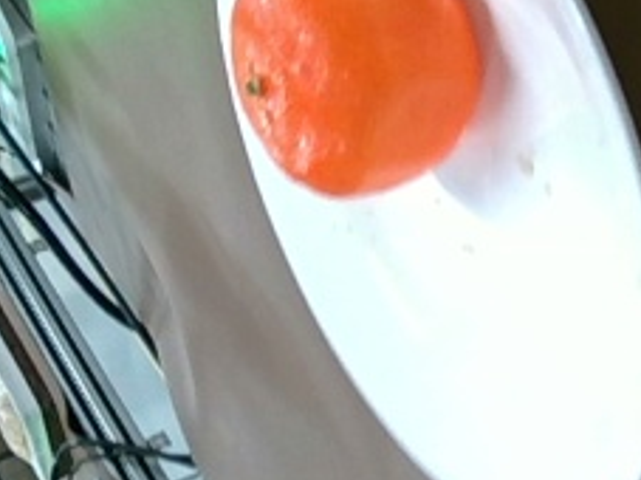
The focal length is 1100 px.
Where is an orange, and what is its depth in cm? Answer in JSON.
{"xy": [357, 49], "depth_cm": 27.7}
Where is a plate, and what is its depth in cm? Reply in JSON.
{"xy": [487, 297], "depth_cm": 33.6}
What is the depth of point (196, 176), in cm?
58.0
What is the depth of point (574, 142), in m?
0.264
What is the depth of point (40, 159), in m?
0.893
